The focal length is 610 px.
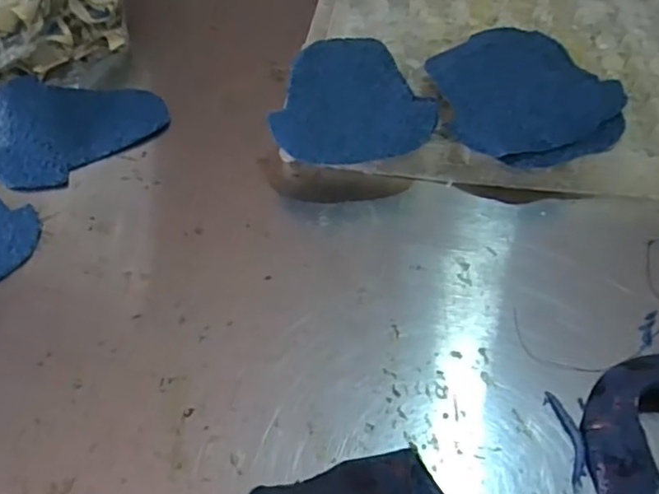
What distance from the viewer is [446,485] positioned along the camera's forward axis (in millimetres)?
338

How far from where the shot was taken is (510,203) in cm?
48.3

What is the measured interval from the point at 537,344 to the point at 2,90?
499 millimetres

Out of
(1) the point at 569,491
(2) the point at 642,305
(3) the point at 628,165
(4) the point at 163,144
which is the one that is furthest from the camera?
(4) the point at 163,144

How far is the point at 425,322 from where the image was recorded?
404 mm

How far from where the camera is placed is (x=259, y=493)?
0.22m

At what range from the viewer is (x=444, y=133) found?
486 mm

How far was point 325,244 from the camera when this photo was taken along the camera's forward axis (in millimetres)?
447

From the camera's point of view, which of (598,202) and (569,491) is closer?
(569,491)

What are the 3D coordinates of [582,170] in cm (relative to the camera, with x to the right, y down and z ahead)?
(19.2, -5.8, 47.0)

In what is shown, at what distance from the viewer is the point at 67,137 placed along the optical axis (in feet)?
1.73

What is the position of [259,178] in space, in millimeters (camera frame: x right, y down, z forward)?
(-58, -57, 500)

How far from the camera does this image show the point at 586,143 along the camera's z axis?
1.538ft

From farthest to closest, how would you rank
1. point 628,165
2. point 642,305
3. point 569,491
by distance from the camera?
1. point 628,165
2. point 642,305
3. point 569,491

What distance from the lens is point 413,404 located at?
36.8cm

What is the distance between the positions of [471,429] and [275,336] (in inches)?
5.27

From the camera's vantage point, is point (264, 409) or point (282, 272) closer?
point (264, 409)

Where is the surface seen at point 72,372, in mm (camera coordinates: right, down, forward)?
(-165, 81, 386)

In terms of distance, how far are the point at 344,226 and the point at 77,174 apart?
0.23 meters

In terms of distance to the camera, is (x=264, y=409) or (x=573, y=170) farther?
(x=573, y=170)

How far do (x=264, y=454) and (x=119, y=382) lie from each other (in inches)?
4.19

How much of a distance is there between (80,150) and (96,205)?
70 millimetres

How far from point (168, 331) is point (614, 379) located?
28.0cm
